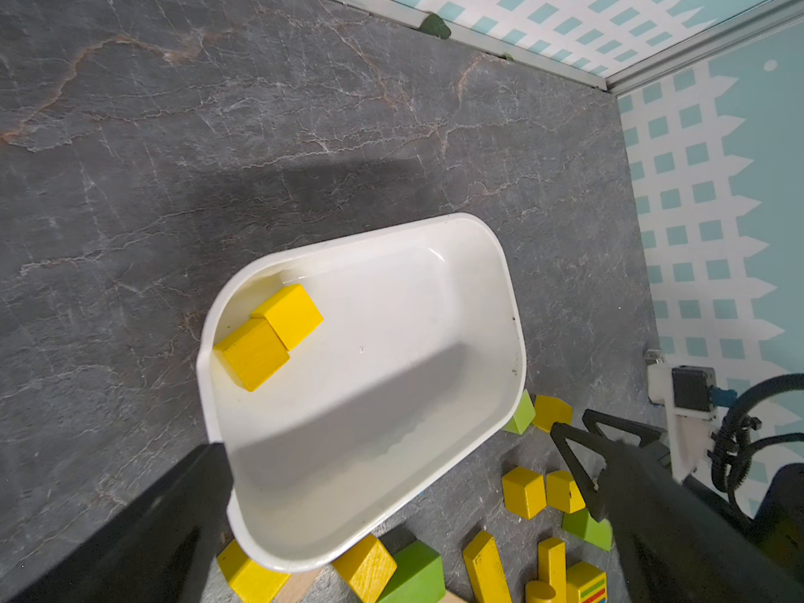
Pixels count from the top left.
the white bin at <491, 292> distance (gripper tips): 27 cm
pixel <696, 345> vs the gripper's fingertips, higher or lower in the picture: higher
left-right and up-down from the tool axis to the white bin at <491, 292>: 7 cm right / 11 cm down
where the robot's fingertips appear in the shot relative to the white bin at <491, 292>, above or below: below
